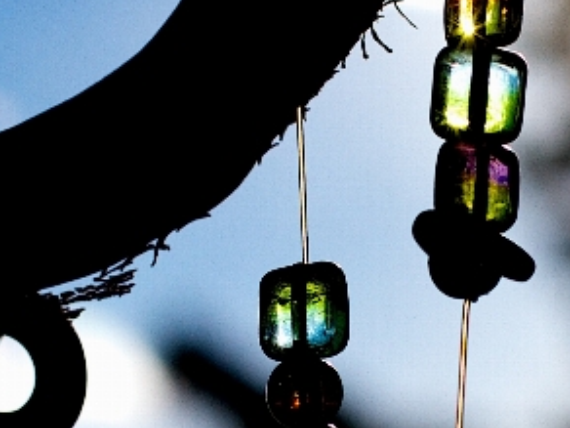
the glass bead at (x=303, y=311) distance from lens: 10 inches
